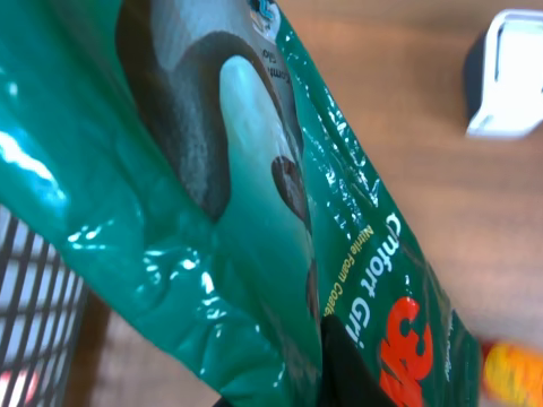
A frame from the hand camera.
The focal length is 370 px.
Measure the surface at (x=266, y=313) to the surface at (x=143, y=152), straight line.

about 1.4 inches

How far does the camera sit from the surface at (x=339, y=369)?

about 2.5 inches

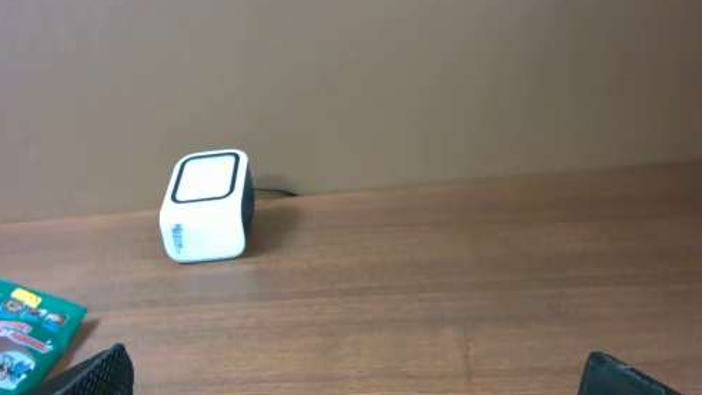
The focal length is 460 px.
Measure the surface at (x=20, y=317) to the surface at (x=82, y=34), straight line.

about 13.7 inches

How far does the camera sit from the surface at (x=297, y=54)?

about 22.2 inches

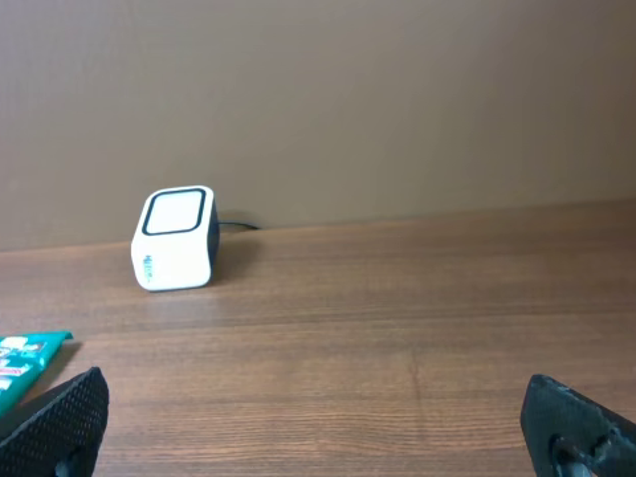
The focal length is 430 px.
Measure the surface at (x=220, y=163) to the surface at (x=361, y=196), straight line.

about 8.0 inches

How far does the camera sit from the surface at (x=15, y=424)?

about 2.7 inches

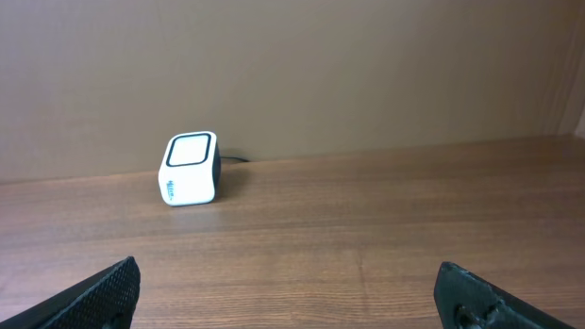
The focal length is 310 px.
Measure the surface at (x=151, y=54) to the surface at (x=431, y=155), straight line.

about 22.0 inches

How far does the camera sit from the surface at (x=338, y=223)?

about 16.8 inches

